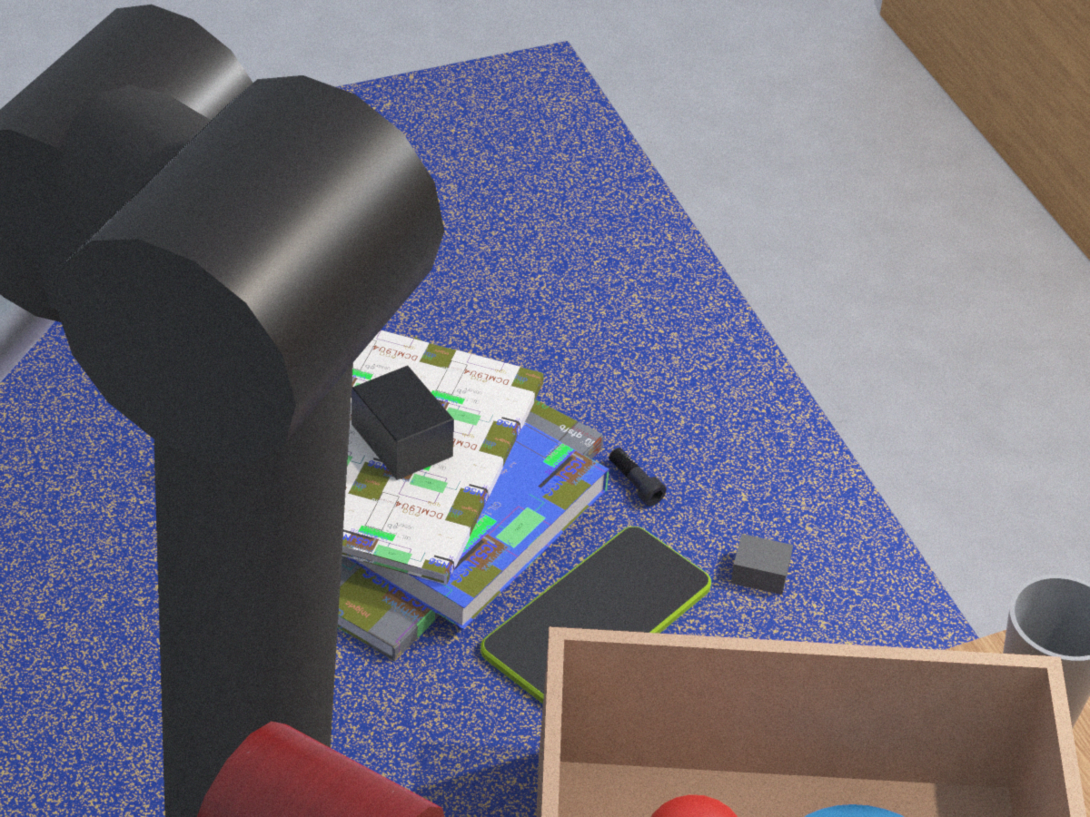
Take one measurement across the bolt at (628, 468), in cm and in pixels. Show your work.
Real size ≈ 4.9 cm
Opposite edges: (611, 451), (660, 500)
Apparent size = √((660 - 611)² + (500 - 451)²) = 69 px
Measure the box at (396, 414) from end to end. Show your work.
Real size ≈ 7.1 cm
Opposite edges: (369, 381), (436, 463)
Apparent size = √((436 - 369)² + (463 - 381)²) = 106 px
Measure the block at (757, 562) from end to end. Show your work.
Real size ≈ 3.5 cm
Opposite edges: (736, 558), (788, 570)
Apparent size = √((788 - 736)² + (570 - 558)²) = 53 px
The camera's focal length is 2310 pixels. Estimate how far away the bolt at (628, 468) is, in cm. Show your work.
Distance = focal length · real size / apparent size = 2310 · 4.9 / 69 = 164.0 cm
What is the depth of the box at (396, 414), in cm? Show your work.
Distance = focal length · real size / apparent size = 2310 · 7.1 / 106 = 154.7 cm
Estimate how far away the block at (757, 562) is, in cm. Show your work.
Distance = focal length · real size / apparent size = 2310 · 3.5 / 53 = 152.5 cm
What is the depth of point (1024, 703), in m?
1.369
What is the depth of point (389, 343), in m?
1.624
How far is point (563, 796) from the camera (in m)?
1.406
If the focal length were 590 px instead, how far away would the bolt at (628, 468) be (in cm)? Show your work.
Distance = focal length · real size / apparent size = 590 · 4.9 / 69 = 41.9 cm
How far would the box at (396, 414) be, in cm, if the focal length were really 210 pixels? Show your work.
Distance = focal length · real size / apparent size = 210 · 7.1 / 106 = 14.1 cm
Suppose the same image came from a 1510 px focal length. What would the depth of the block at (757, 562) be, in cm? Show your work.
Distance = focal length · real size / apparent size = 1510 · 3.5 / 53 = 99.7 cm
